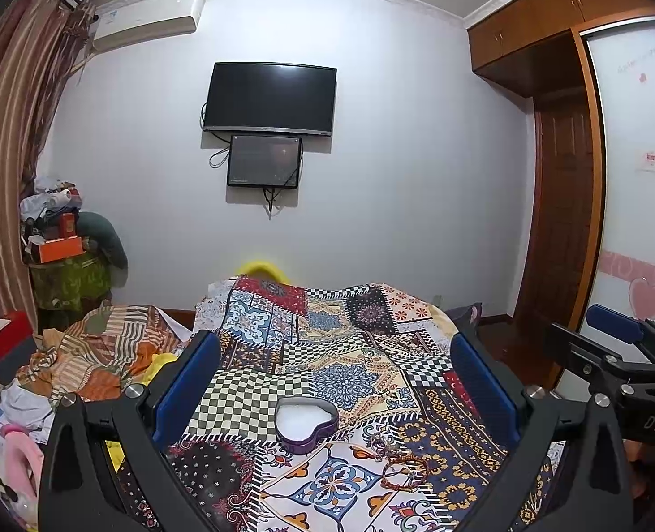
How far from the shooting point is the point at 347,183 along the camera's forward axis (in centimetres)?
156.2

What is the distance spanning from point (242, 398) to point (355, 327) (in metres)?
0.444

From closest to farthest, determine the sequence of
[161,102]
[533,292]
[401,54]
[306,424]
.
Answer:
[306,424] < [161,102] < [401,54] < [533,292]

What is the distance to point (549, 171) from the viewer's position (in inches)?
61.16

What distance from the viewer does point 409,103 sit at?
1494mm

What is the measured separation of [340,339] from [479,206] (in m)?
1.632

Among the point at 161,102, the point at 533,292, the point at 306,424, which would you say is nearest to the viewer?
the point at 306,424

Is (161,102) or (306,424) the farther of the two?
(161,102)

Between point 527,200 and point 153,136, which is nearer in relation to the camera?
point 153,136

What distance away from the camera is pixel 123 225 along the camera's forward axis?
135.5cm

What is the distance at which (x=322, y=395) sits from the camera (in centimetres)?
45.0

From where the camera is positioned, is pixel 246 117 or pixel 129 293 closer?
pixel 246 117

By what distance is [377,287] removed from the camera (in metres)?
1.020

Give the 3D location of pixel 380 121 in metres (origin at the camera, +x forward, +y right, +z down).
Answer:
(1.496, 0.318, -0.882)

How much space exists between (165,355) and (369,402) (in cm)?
50.8

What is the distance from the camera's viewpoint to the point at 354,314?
0.931 m

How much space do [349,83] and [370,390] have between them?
1.635 meters

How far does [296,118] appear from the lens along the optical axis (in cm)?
135.4

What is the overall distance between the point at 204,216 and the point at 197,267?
304mm

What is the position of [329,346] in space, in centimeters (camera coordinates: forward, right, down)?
(65.4, 0.3, 19.8)

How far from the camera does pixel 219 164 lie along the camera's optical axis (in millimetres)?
1403

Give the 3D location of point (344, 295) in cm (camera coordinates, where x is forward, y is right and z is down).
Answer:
(101.7, 6.2, 11.0)

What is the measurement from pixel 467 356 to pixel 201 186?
1.605 meters
